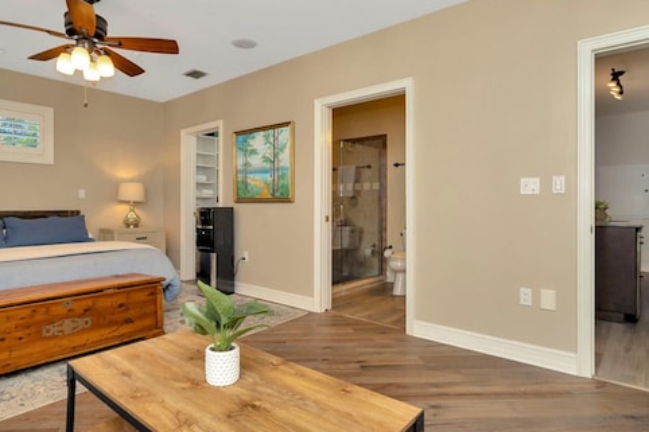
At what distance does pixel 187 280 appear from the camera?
17.2ft

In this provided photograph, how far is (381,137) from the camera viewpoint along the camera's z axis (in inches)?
211

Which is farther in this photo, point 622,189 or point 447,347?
point 622,189

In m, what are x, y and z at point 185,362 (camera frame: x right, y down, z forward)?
(-0.55, 0.58, 1.48)

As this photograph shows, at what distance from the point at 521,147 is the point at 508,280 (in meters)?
0.93

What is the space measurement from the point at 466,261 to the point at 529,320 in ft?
1.80

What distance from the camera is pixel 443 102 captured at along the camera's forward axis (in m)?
3.03

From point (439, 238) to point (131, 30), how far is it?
3.11 m

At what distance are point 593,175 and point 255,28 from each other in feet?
8.98

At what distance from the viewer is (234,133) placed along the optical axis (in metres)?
4.49

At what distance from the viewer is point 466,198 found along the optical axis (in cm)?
294

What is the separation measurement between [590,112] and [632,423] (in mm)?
1723

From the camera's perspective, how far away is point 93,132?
4.73 metres

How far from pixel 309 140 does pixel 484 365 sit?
245cm

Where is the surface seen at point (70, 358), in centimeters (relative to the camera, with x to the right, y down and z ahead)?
(-176, 99, 254)

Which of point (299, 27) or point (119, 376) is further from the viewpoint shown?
point (299, 27)

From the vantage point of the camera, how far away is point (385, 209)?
5.41 metres

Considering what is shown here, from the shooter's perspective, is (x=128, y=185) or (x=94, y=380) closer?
(x=94, y=380)

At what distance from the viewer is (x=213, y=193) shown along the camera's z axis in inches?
235

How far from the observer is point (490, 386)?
90.9 inches

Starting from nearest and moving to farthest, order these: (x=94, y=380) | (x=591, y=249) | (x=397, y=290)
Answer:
(x=94, y=380), (x=591, y=249), (x=397, y=290)

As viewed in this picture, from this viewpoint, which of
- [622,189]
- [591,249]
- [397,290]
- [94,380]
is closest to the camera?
[94,380]

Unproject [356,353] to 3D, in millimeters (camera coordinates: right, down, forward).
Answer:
(218, 980, 2765)
